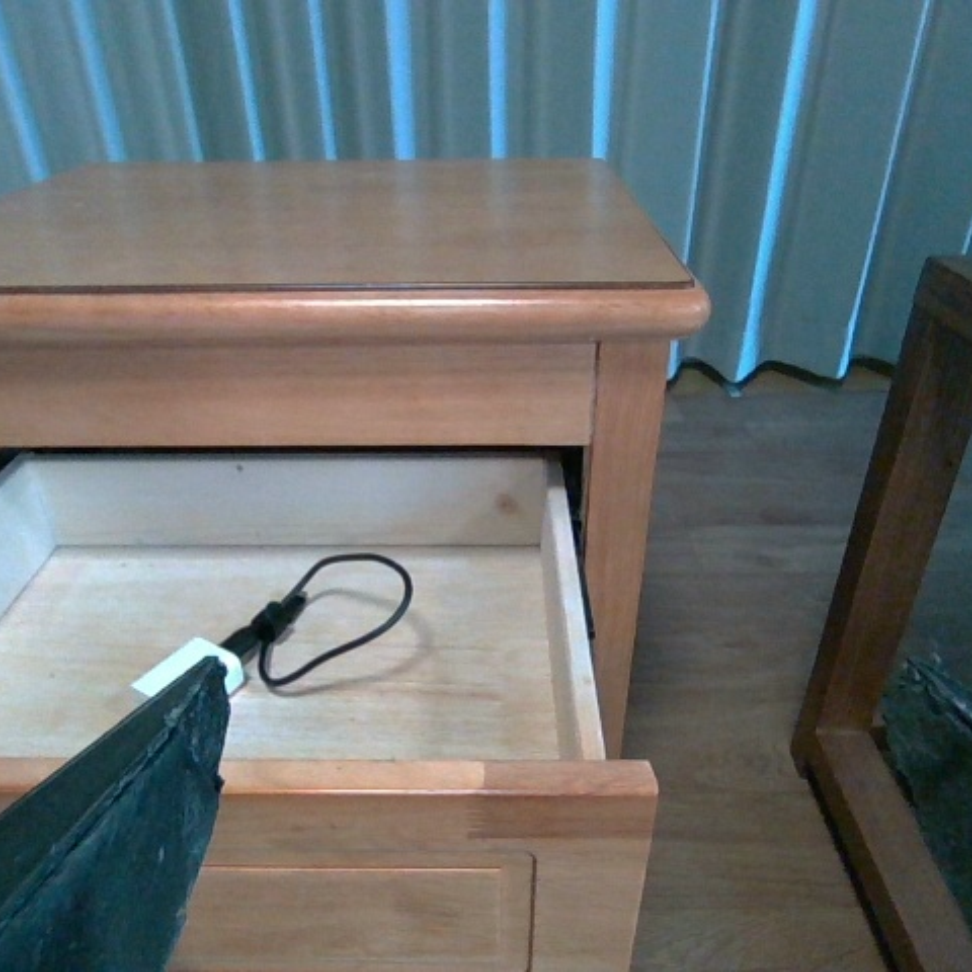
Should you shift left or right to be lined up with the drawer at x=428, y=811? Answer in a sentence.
Relative to the gripper, the drawer at x=428, y=811 is on the left.
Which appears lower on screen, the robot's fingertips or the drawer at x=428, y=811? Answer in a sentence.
The drawer at x=428, y=811 is lower in the 2D image.
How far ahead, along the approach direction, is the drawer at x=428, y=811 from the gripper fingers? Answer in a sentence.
In the pointing direction, the distance still to close between the jaws and the drawer at x=428, y=811 is 0.095 m.
